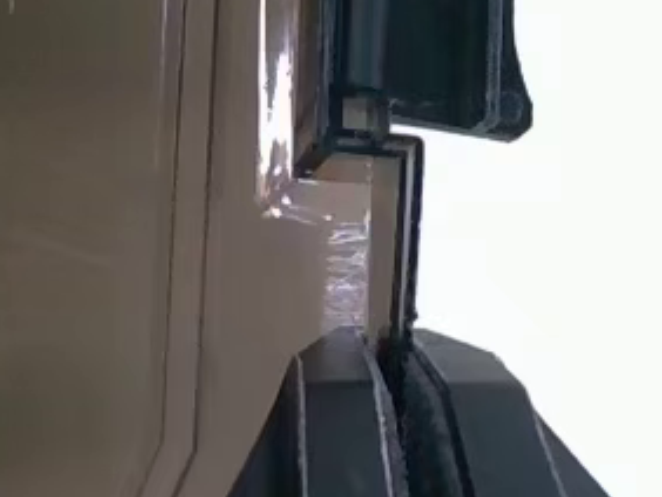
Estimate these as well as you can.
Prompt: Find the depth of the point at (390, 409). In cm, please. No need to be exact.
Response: 8

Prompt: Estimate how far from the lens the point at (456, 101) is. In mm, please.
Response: 100

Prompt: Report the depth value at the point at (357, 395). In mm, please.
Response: 78

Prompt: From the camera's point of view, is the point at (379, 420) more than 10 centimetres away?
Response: Nope.

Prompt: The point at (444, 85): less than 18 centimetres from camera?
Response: Yep.

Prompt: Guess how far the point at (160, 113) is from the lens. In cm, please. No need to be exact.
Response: 12

